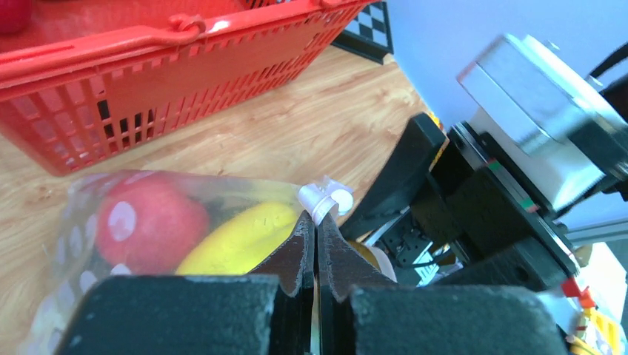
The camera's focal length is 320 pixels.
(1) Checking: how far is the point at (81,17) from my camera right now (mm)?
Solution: Roughly 428 mm
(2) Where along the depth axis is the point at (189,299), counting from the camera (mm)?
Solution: Roughly 33 mm
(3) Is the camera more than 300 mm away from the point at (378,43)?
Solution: Yep
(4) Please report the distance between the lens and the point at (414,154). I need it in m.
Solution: Roughly 0.175 m
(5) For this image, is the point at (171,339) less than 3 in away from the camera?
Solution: Yep
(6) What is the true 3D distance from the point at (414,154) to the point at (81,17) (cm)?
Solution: Roughly 49.7 cm
